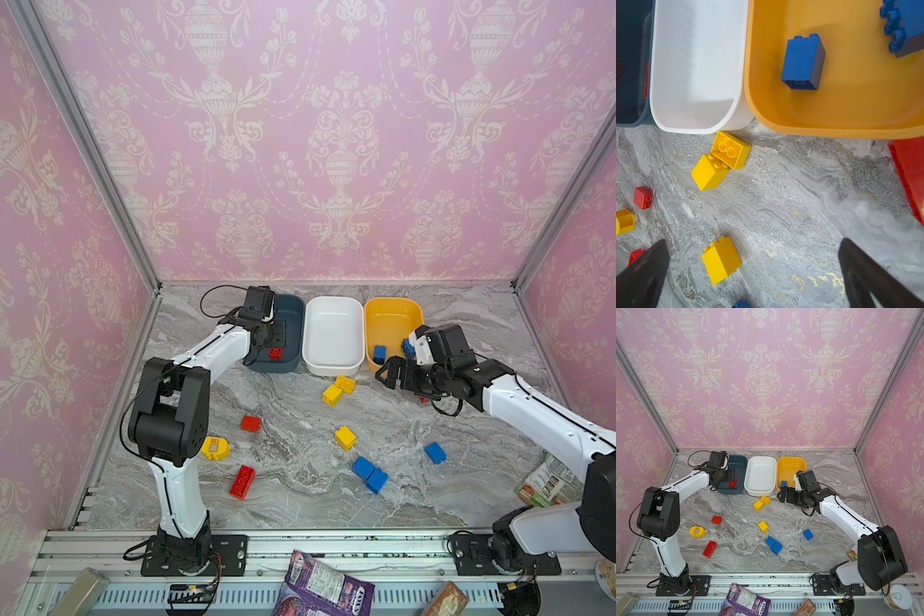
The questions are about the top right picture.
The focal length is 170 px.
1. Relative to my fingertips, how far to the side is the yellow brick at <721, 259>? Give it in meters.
Left by 0.037 meters.
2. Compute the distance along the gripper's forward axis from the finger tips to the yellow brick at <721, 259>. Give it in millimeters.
79 millimeters.
